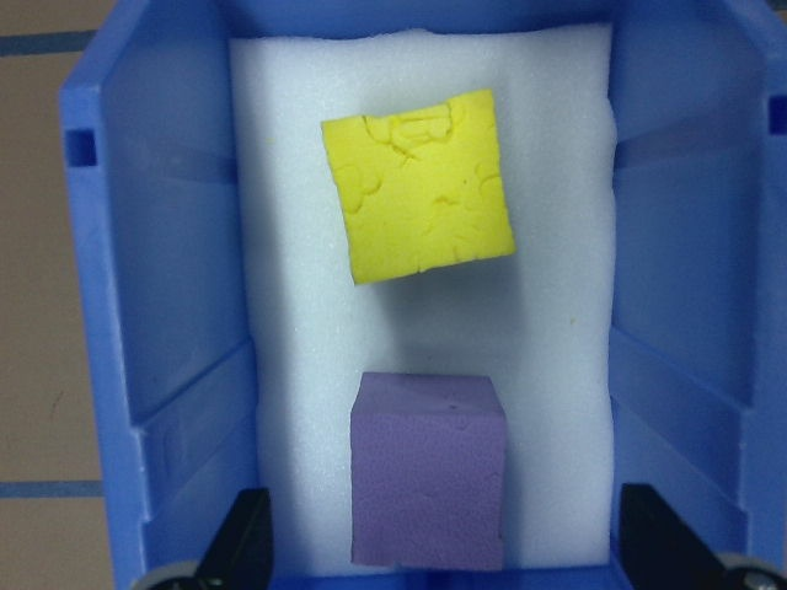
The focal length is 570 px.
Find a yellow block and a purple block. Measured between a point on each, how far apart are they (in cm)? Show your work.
Yellow block: pixel (418, 184), depth ≈ 21.0 cm
Purple block: pixel (428, 467), depth ≈ 21.3 cm
Gap across the image ≈ 10.5 cm
Depth gap = 21.3 − 21.0 = 0.3 cm
Straight-line distance = √(gap across the image² + depth gap²) = √(10.5² + 0.3²) = 10.5 cm
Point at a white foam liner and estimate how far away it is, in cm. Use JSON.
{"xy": [295, 148], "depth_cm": 24.5}
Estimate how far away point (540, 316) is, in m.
0.250
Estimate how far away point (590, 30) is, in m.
0.236
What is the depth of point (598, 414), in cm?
25.5
